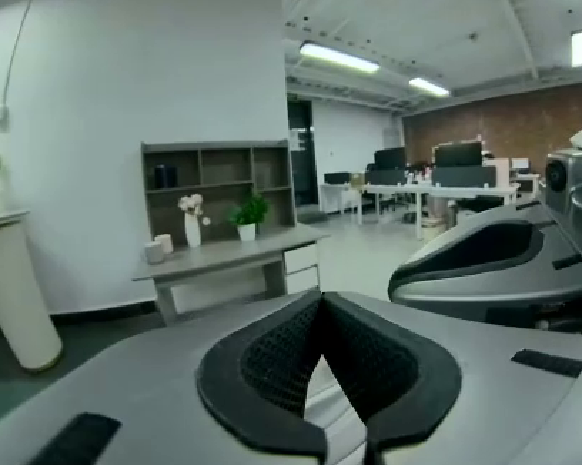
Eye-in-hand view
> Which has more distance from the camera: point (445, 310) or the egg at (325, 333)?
This photo doesn't show any egg.
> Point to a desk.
(234, 251)
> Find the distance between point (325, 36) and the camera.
6.8 ft.
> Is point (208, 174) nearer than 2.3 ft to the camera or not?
No.
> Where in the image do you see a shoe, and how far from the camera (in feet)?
I can't see the shoe here.
